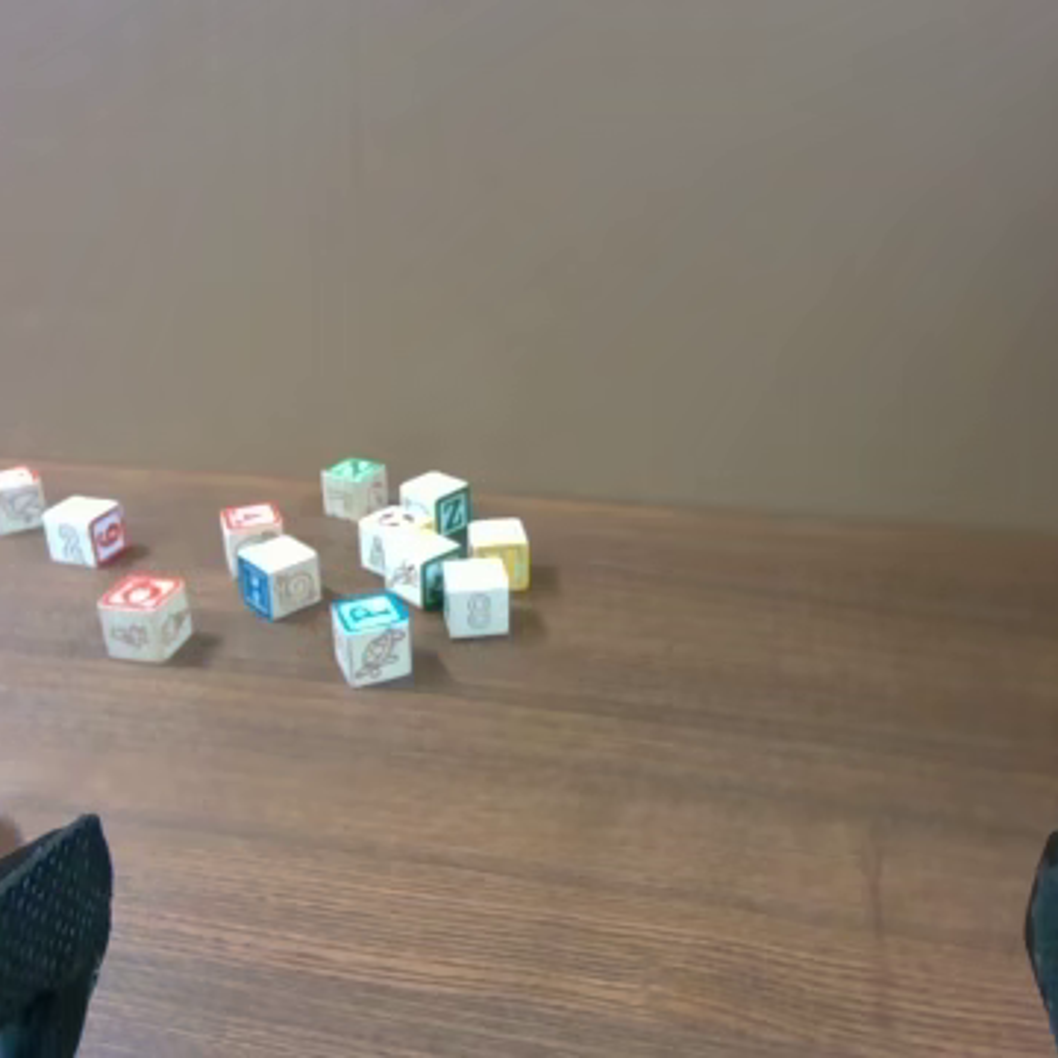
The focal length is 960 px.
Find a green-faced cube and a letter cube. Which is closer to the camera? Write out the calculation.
Green-faced cube: at (354, 483), depth ≈ 58.9 cm
Letter cube: at (365, 618), depth ≈ 43.1 cm
Depths: 43.1 < 58.9
Answer: letter cube
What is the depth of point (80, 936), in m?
0.090
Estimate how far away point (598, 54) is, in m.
0.530
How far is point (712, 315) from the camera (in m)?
0.586
